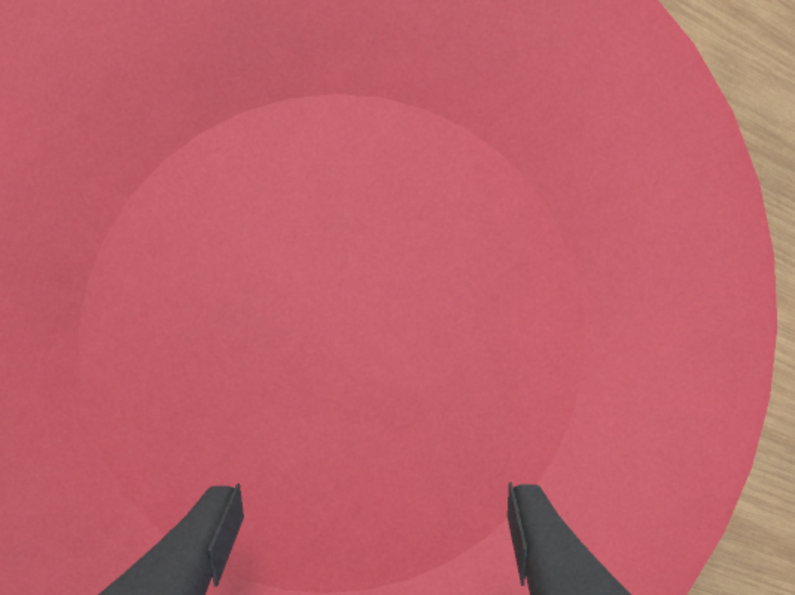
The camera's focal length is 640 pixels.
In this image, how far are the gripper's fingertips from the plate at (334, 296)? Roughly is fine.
I estimate 5 cm.
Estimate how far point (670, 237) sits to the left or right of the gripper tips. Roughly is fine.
Approximately 7 cm right.
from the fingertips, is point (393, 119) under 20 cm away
yep
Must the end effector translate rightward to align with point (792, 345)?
yep
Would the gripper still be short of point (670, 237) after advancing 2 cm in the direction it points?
yep
